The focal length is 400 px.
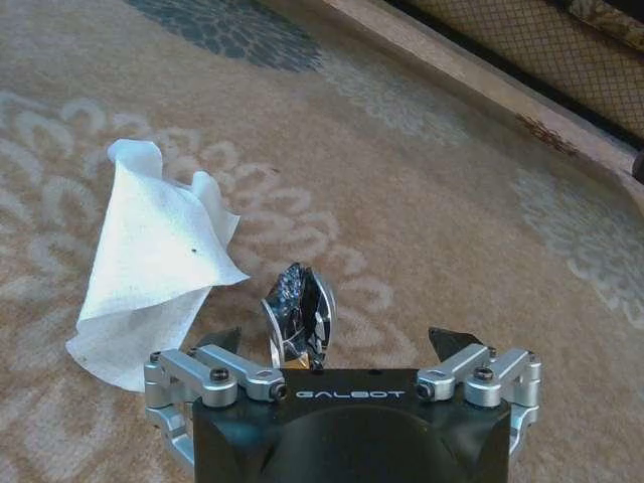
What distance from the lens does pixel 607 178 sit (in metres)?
0.99

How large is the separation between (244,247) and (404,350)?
0.16m

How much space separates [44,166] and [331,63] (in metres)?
0.58

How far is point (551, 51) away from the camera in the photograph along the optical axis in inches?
55.52

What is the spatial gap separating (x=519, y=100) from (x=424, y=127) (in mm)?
755

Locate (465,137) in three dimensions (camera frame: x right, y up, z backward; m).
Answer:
(0.286, 0.209, -0.762)

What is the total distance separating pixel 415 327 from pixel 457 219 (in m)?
0.22

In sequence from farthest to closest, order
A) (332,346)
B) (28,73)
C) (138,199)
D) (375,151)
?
(375,151) > (28,73) > (332,346) > (138,199)

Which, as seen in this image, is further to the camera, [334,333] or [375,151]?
[375,151]

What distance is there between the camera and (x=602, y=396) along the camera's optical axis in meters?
0.38

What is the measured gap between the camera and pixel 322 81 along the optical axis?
0.67 m

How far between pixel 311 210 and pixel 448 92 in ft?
2.40

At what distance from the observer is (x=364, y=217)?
429mm

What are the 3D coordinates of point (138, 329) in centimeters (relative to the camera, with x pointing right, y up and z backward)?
(-10.0, -4.7, -21.8)

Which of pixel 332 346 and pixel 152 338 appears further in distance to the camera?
pixel 332 346

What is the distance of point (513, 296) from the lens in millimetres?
438

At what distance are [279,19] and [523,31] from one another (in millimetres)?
1064

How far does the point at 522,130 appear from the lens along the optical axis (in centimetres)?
98.9

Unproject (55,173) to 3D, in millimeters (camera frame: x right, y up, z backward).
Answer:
(-203, 55, -302)

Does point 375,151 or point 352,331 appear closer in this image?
point 352,331

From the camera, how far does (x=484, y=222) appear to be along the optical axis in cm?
53.7

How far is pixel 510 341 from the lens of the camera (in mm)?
382

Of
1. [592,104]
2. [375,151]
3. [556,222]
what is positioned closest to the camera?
[375,151]
